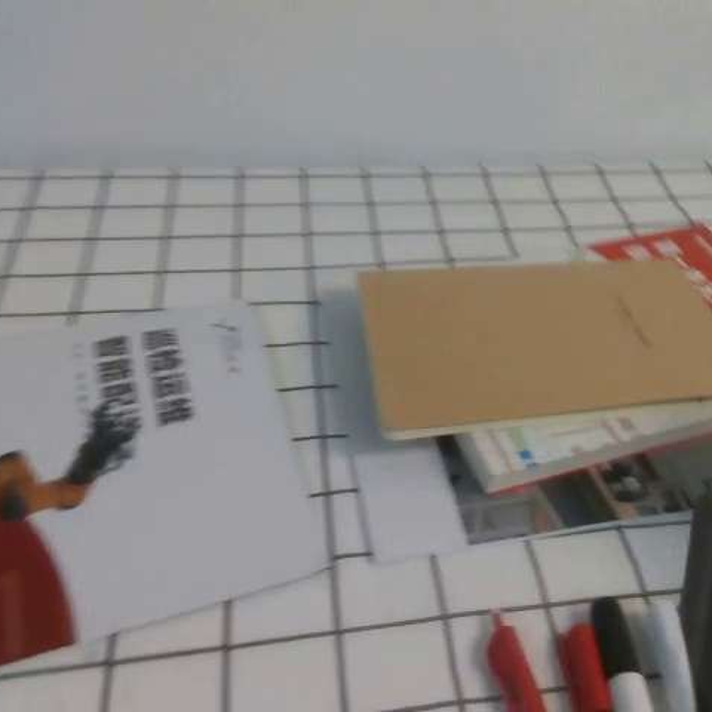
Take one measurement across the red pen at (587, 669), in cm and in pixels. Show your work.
True span ≈ 1.7 cm
Edges: (564, 675), (601, 666)
Span in pixels = √((601 - 564)² + (675 - 666)²) = 38 px
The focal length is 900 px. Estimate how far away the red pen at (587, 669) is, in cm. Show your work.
Depth = focal length × true span / span in pixels = 900 × 1.7 / 38 = 40.3 cm
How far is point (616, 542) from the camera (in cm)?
44.1
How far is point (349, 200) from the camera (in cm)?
66.4
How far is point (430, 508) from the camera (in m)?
0.446
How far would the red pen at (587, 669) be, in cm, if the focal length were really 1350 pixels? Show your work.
Depth = focal length × true span / span in pixels = 1350 × 1.7 / 38 = 60.4 cm
